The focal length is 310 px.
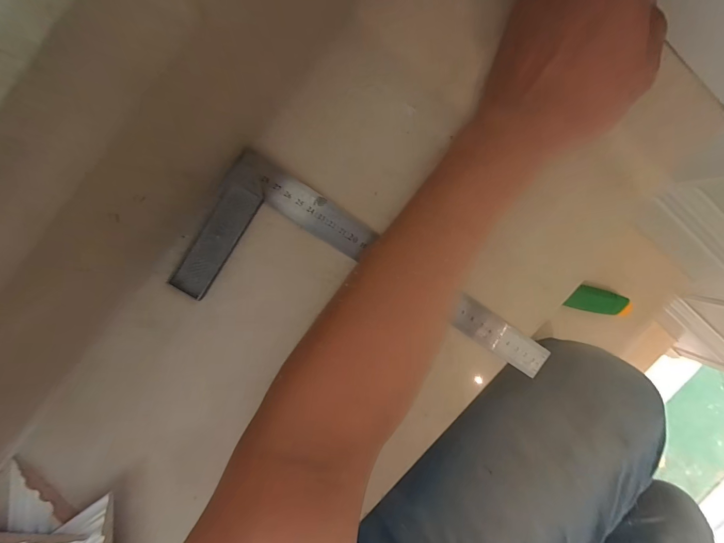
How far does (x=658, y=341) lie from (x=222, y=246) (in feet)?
2.782

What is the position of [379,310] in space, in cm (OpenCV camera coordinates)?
(1.1, 2.6, 20.3)

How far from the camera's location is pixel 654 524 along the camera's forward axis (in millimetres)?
434

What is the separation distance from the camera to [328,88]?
0.224m

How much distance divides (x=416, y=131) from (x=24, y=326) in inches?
10.55

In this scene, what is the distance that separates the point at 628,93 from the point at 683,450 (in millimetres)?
1529

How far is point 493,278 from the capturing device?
0.825ft

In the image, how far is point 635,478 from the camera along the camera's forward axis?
29.8cm

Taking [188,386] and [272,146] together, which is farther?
[188,386]

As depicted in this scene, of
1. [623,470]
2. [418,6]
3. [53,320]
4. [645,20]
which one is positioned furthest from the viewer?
[623,470]

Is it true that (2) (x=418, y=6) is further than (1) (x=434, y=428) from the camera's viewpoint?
No

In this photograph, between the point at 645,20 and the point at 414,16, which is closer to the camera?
the point at 645,20

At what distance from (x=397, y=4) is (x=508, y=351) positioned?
11.28 inches

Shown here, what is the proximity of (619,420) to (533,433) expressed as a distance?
76mm

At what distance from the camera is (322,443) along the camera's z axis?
0.181 metres

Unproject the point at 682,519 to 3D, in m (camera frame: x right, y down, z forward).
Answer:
(0.470, 0.364, 0.450)

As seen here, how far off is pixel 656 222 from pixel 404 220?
0.403 metres

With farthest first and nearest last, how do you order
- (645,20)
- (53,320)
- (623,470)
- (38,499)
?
(623,470)
(38,499)
(53,320)
(645,20)

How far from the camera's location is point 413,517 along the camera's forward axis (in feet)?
1.071

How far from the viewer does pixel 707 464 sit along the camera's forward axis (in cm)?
109.0

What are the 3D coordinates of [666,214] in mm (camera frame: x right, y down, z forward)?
(378, -71, 380)

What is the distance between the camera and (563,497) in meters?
0.288

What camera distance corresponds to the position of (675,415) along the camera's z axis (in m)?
1.061
